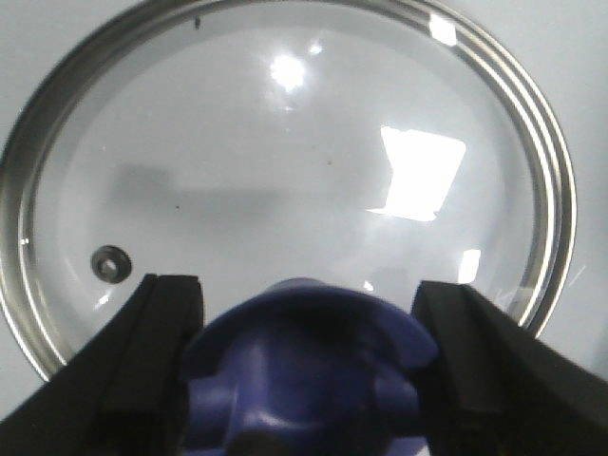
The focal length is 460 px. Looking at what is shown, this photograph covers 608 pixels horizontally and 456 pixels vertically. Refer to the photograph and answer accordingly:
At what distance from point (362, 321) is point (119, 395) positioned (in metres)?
0.046

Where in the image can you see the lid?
[286, 181]

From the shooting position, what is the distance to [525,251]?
16.3 cm

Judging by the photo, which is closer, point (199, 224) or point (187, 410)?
point (187, 410)

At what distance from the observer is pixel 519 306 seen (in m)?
0.169

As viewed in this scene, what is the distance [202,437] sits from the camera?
0.094 metres

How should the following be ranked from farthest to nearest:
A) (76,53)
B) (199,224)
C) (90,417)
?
(199,224) → (76,53) → (90,417)

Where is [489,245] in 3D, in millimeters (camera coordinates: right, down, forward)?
(64, 13, 161)

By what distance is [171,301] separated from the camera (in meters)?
0.095

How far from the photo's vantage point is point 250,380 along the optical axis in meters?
0.096

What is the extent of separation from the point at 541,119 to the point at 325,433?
4.24 inches

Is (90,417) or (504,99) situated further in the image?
(504,99)

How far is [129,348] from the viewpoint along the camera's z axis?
0.082 meters

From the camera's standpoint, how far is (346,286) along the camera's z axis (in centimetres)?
16.5

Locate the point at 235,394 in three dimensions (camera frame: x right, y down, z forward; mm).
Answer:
(-14, 38, 96)

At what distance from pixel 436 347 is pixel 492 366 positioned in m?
0.010

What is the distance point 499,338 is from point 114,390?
0.220 feet

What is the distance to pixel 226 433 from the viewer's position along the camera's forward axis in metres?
0.095
